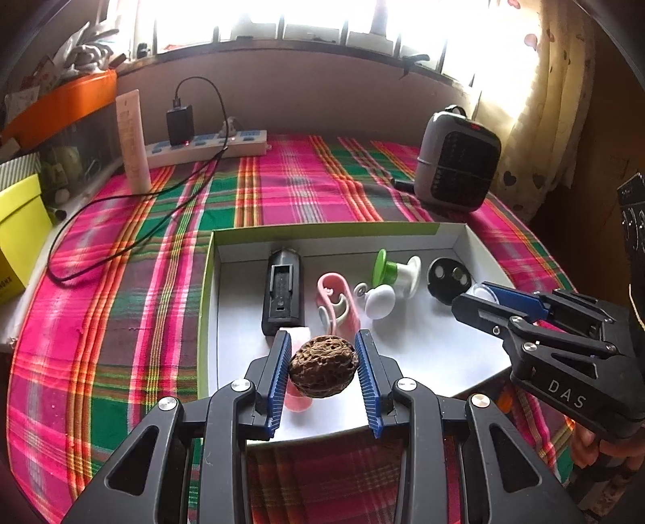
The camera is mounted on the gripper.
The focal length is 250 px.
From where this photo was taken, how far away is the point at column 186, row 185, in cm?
It's 28.2 cm away.
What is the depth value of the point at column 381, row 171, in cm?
Estimated at 36.6 cm.
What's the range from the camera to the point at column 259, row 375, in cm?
8.5 cm from the camera.
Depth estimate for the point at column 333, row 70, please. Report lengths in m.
Around 0.406 m.
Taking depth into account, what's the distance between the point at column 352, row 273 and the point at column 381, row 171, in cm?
Roughly 23.9 cm.
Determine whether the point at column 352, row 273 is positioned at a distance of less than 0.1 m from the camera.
Nope.
